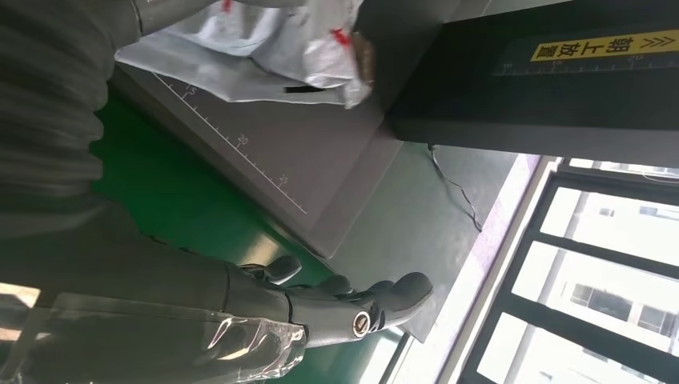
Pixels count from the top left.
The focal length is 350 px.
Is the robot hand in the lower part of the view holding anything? No, the hand in the lower part of the view doesn't appear to be holding anything.
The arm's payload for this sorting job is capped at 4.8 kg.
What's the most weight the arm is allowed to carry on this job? The arm is allowed to carry up to 4.8 kg.
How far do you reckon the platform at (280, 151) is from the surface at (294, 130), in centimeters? 2.0 centimeters.
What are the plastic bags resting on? They are on a flat, dark grey surface with white ruler markings along its edge.
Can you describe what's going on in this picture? A grey robot arm with a dark, hand-like end reaches across a work area, with clear plastic wrapped around part of it. Plastic bags with red bits lie on a dark grey surface printed with ruler marks, next to a black box-shaped object with a yellow label. Bright windows look out on a building.
